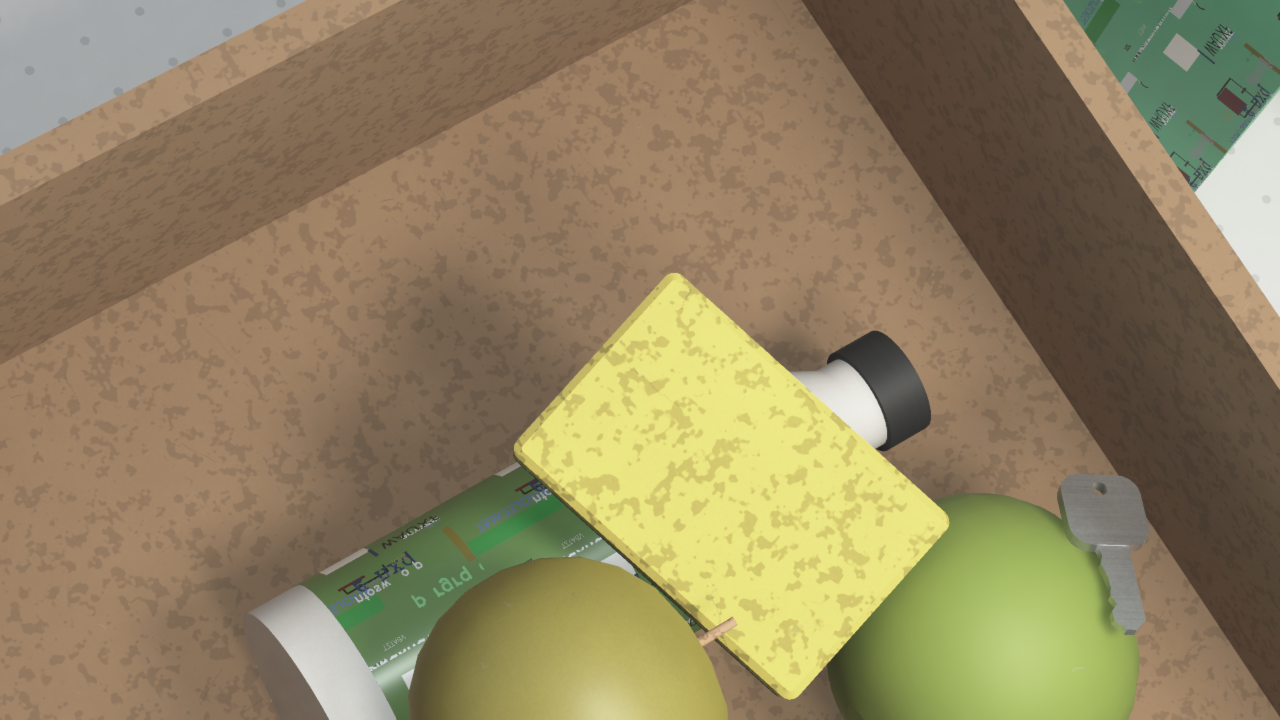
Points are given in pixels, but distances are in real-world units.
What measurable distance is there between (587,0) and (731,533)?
0.171 metres

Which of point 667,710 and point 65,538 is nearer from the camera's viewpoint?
point 667,710

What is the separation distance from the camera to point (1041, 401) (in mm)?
1033

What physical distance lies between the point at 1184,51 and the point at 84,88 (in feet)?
0.992

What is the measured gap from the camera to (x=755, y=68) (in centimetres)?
105.3

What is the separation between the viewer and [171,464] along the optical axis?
38.96 inches

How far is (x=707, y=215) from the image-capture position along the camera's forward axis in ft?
3.399

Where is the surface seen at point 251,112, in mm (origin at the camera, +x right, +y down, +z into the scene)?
(-97, -62, 926)

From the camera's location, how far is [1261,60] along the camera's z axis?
0.981 m

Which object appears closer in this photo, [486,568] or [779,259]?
[486,568]

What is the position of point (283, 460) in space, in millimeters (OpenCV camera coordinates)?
(-96, 27, 995)

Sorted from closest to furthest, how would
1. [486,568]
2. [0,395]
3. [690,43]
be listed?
[486,568], [0,395], [690,43]

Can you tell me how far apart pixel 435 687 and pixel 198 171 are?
6.25 inches

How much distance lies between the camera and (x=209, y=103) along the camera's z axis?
2.960ft

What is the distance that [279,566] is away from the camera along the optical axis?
3.232ft

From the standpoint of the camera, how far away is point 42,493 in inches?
38.65

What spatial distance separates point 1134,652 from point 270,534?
0.231m

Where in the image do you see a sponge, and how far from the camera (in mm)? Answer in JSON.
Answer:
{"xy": [730, 486], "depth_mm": 911}
